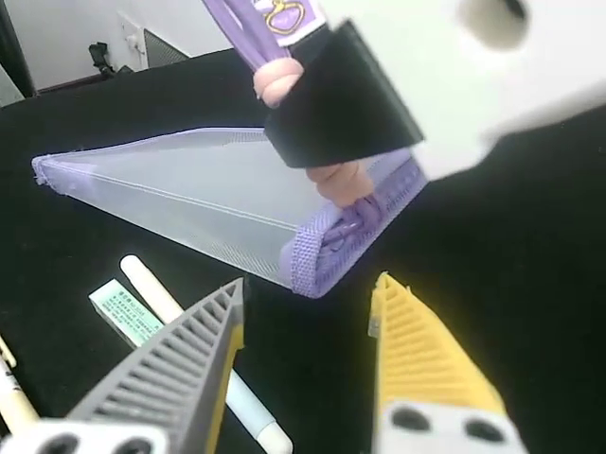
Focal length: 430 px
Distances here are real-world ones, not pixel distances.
Euclidean the spot at pixel column 61, row 59–the spot at pixel column 94, row 350 ... 1.607 m.
sensor-to-spot at pixel column 507, row 296 distance ... 0.272 m.
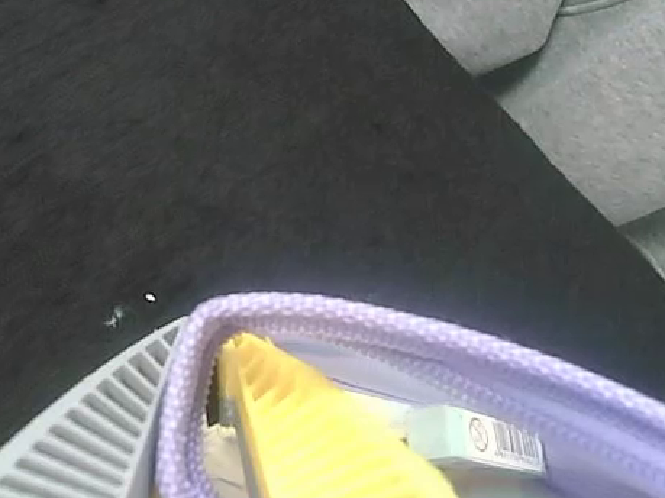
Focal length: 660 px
Euclidean the spot at pixel column 294, row 223–the spot at pixel column 16, row 283 ... 0.118 m.
sensor-to-spot at pixel column 42, row 495 distance ... 0.082 m.
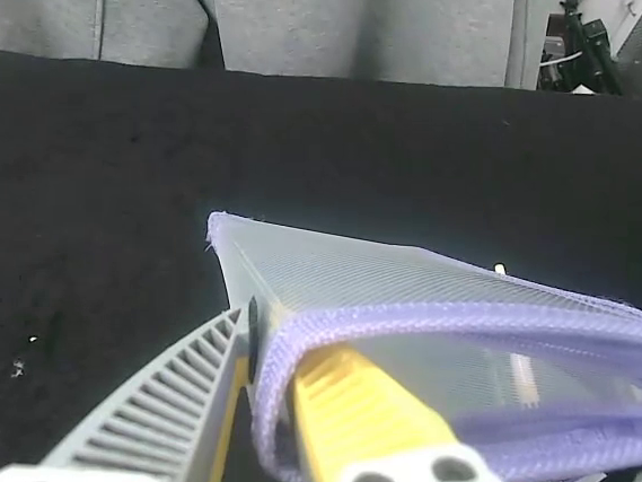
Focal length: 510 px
Euclidean the spot at pixel column 622, row 29–the spot at pixel column 255, row 174 ... 1.169 m.
sensor-to-spot at pixel column 327, row 475 distance ... 0.082 m.
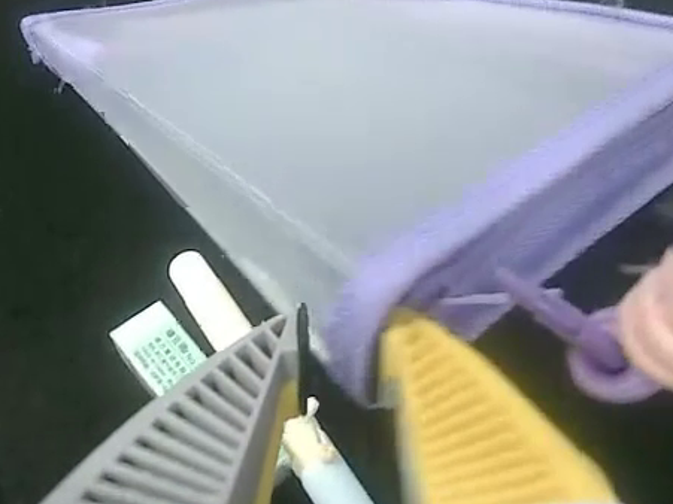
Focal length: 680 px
Euclidean the spot at pixel column 642, row 498–the spot at pixel column 294, row 181 ... 0.134 m.
sensor-to-spot at pixel column 18, row 233 distance ... 0.236 m.
